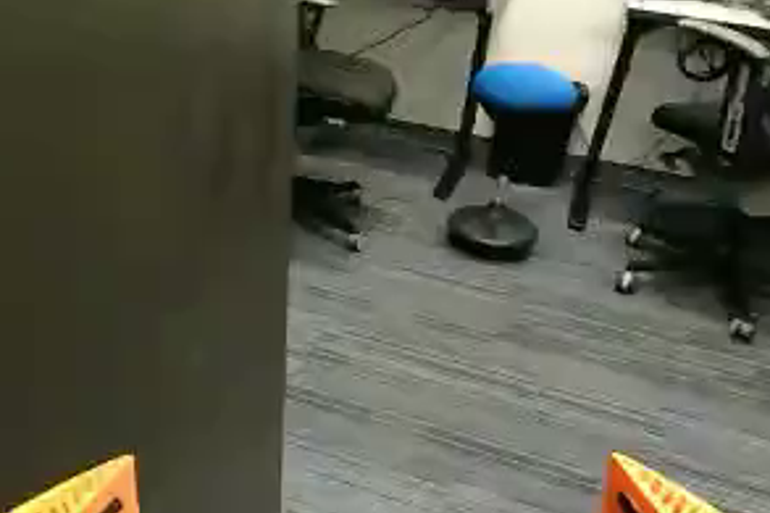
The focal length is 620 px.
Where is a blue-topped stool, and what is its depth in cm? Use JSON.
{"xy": [529, 103], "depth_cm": 181.6}
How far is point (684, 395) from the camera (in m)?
1.638
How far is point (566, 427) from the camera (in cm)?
150.2
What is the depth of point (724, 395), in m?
1.652
